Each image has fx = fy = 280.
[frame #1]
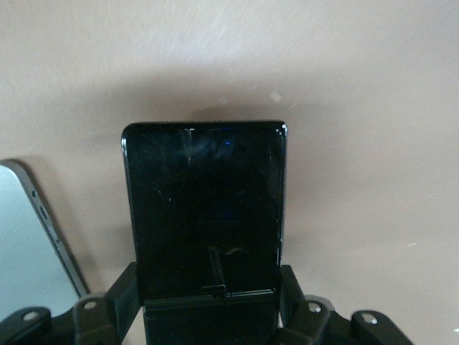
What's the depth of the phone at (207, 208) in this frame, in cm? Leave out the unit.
12.5
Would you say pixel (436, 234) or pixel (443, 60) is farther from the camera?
pixel (436, 234)
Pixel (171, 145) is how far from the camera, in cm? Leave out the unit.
11.7
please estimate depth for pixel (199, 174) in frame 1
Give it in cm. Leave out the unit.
12.0
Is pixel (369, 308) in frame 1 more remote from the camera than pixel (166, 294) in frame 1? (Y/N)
Y
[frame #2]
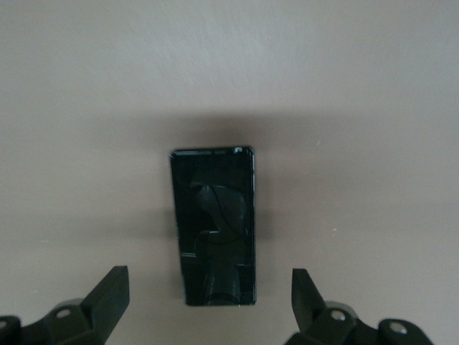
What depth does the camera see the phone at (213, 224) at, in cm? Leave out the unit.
24.9
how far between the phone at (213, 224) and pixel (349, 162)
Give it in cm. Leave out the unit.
13.5
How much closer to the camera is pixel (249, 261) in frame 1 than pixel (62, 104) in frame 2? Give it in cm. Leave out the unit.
9.6
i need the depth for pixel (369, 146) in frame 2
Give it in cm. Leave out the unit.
24.6
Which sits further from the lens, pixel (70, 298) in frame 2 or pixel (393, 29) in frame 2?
pixel (70, 298) in frame 2
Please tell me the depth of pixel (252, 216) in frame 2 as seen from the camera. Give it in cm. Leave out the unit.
24.9
